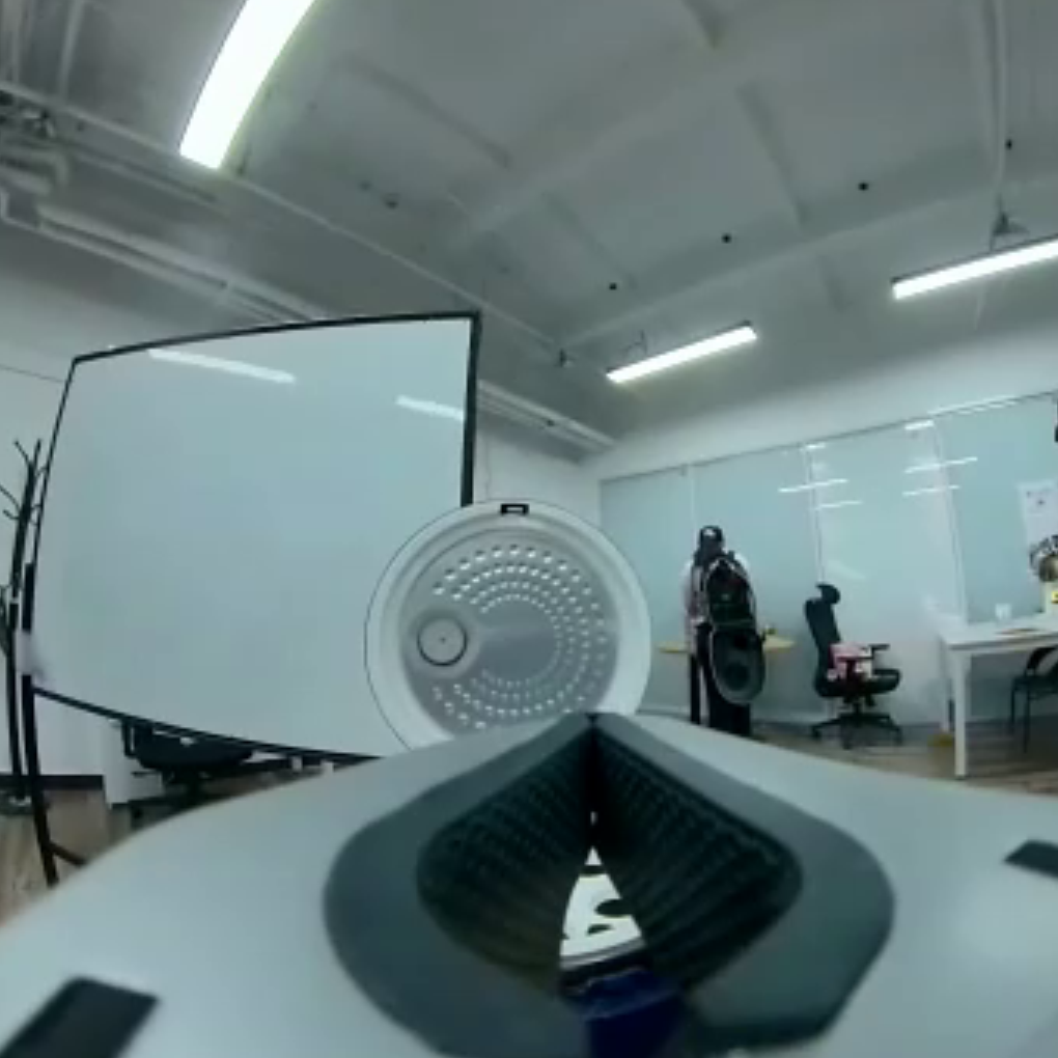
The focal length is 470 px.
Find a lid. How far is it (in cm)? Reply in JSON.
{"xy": [508, 636], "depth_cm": 42.5}
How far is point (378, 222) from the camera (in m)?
3.003
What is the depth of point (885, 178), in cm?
258.7
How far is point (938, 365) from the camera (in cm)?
320.3
